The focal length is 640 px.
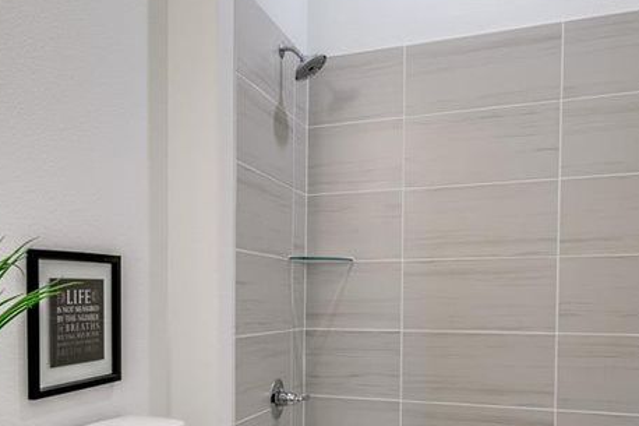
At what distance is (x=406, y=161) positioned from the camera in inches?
113

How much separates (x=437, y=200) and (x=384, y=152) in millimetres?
312

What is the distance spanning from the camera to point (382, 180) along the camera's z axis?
9.45 ft

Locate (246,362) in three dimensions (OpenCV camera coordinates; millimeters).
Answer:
(-259, 524, 2201)

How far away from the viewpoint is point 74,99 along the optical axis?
65.5 inches

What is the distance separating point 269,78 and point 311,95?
47cm

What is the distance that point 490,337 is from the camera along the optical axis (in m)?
2.68

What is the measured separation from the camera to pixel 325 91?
301 cm

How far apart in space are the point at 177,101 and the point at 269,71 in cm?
59

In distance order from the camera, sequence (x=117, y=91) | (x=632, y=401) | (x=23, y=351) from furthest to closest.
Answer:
(x=632, y=401)
(x=117, y=91)
(x=23, y=351)

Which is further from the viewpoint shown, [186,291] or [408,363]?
[408,363]

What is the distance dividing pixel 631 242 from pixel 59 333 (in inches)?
82.5

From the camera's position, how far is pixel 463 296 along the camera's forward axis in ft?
8.94

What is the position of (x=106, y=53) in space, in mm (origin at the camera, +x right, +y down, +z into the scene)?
(-603, -444, 1820)

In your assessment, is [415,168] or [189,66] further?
[415,168]

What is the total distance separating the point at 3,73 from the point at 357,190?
67.9 inches

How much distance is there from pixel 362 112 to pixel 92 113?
57.3 inches

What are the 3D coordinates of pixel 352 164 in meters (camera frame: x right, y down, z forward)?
(0.13, -0.21, 2.93)

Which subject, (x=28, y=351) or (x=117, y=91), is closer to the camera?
(x=28, y=351)

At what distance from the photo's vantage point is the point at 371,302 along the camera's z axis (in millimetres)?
2827

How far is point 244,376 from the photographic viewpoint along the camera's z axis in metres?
2.18

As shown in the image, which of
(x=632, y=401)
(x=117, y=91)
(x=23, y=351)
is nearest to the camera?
(x=23, y=351)

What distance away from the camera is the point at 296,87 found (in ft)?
9.45
